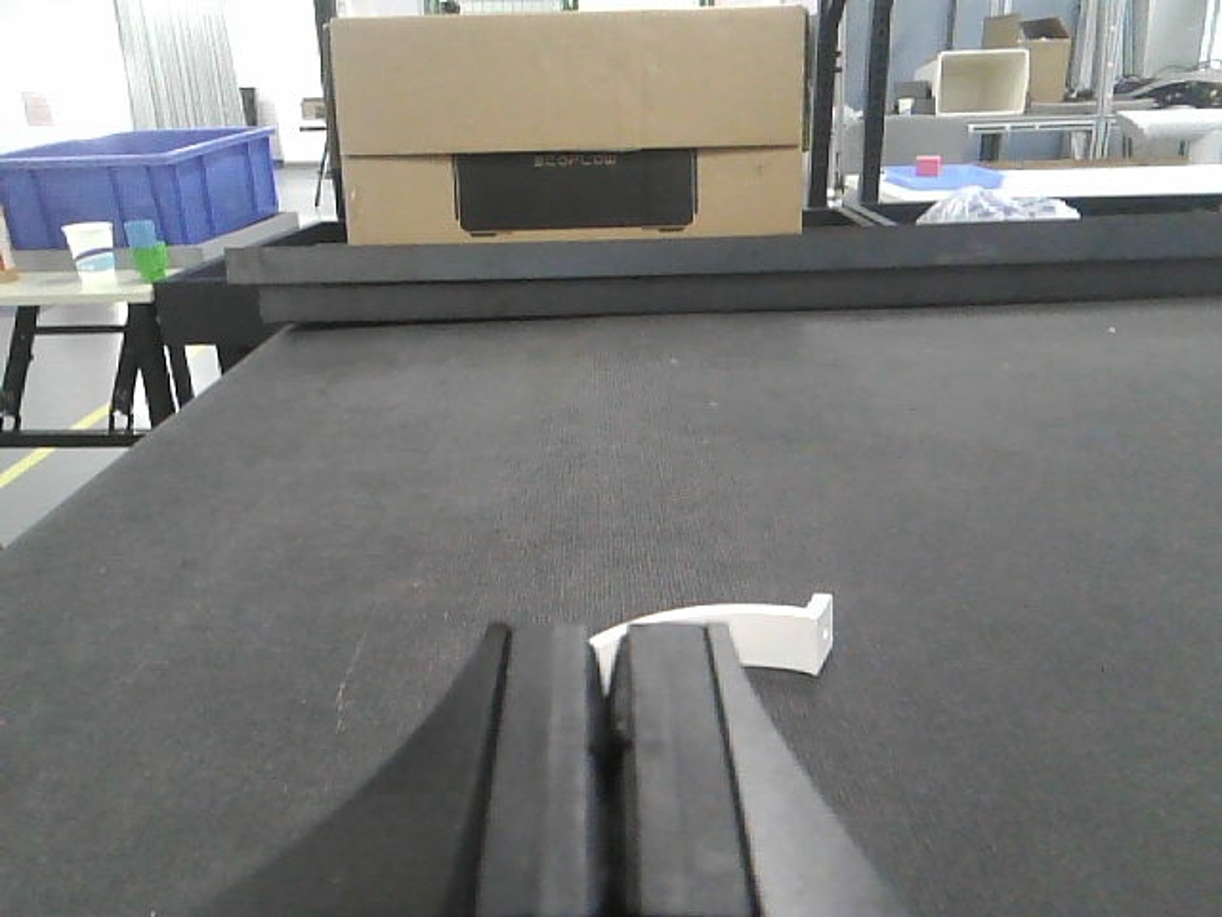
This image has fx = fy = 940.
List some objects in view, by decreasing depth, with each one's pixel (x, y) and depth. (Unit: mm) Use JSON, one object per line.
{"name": "blue plastic crate", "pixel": [197, 186], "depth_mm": 1506}
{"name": "white paper cup", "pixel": [90, 243], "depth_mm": 1371}
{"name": "green cup", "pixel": [151, 262], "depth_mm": 1356}
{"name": "cardboard box", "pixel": [621, 125], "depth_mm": 911}
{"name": "white curved plastic part", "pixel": [762, 635], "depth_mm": 381}

